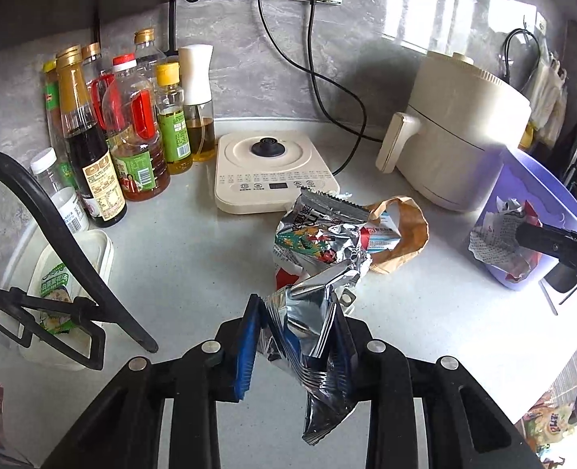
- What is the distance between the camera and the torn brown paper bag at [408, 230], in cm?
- That's 26.6 centimeters.
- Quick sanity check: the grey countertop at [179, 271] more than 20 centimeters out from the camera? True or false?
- true
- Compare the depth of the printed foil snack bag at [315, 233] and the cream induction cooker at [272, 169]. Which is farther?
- It would be the cream induction cooker.
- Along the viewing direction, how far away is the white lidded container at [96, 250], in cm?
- That's 23.3 centimeters.
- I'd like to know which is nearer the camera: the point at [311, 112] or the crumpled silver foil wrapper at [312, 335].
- The crumpled silver foil wrapper at [312, 335], I think.
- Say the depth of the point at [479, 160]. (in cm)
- Roughly 28.8 centimeters from the viewpoint.
